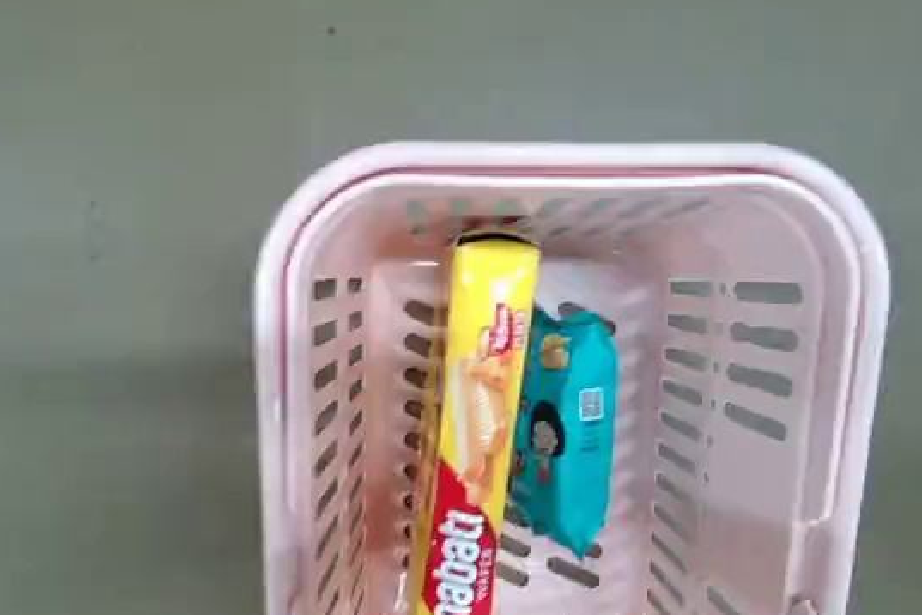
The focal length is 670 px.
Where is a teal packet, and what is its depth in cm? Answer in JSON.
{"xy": [562, 469], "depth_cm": 32.1}
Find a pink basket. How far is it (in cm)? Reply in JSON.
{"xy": [733, 260], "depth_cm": 26.5}
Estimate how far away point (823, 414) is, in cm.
21.9
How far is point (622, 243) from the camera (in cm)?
33.2
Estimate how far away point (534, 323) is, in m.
0.341
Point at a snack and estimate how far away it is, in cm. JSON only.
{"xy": [462, 500], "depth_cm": 27.8}
